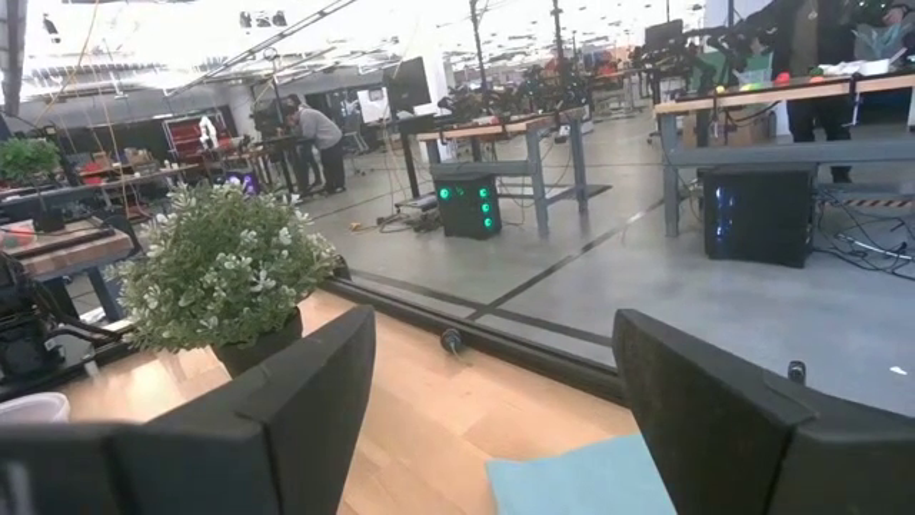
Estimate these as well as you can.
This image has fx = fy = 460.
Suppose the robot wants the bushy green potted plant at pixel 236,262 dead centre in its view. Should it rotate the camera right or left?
left
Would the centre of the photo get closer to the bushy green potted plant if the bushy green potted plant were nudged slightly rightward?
yes
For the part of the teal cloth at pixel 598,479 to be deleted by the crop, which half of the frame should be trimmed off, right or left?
right
